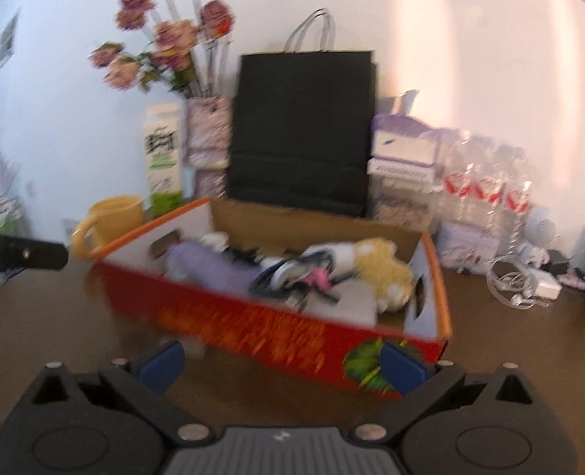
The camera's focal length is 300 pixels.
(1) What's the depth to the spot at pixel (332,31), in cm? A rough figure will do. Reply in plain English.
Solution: I'd say 51 centimeters.
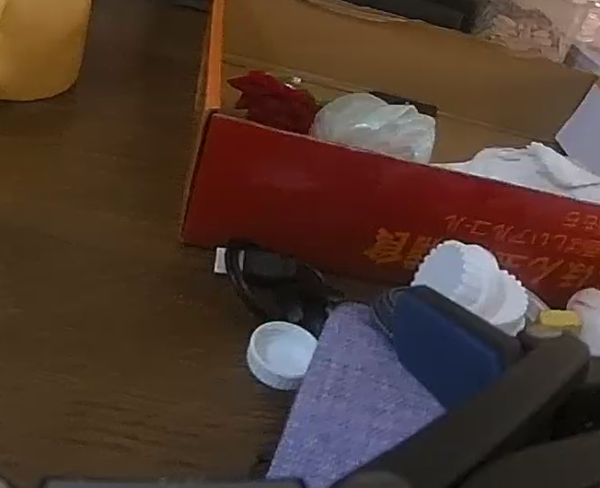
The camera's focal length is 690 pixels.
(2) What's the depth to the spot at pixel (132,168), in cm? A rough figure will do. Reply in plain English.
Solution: I'd say 36 centimeters.
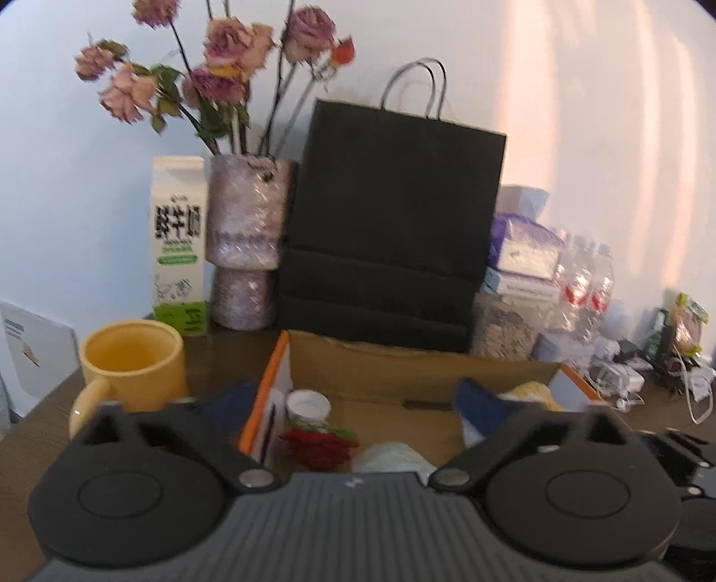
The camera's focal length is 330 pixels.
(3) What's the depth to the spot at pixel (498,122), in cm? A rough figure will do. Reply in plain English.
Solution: I'd say 46 centimeters.
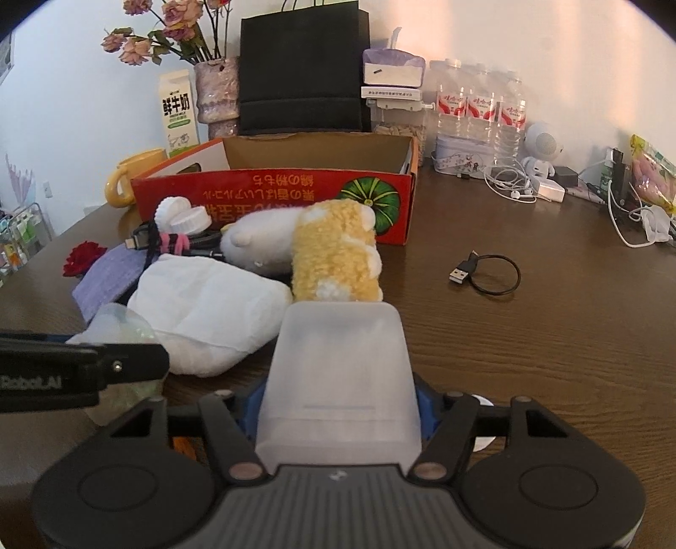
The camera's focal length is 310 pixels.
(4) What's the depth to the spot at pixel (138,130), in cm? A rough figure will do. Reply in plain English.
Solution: I'd say 73 centimeters.
